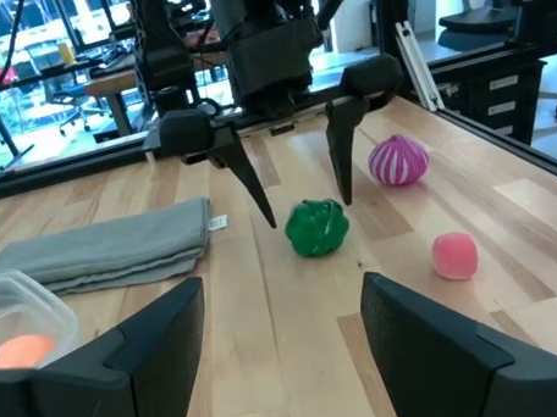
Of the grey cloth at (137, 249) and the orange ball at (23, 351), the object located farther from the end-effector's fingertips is the grey cloth.
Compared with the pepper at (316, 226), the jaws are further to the left in the image.
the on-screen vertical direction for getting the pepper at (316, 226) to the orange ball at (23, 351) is down
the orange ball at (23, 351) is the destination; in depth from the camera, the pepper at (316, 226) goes closer
